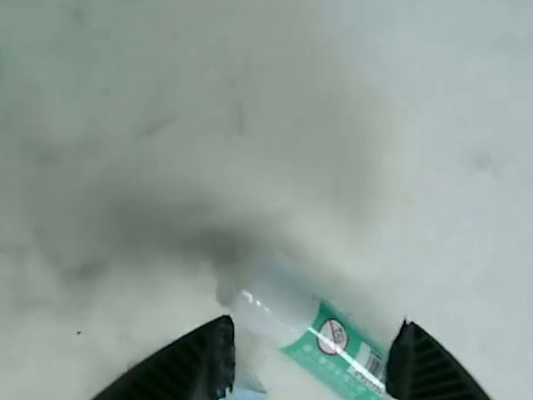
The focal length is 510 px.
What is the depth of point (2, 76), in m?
0.125
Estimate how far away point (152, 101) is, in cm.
13.7
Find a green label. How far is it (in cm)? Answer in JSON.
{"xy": [349, 363], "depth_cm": 15.4}
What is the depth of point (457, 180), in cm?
17.0
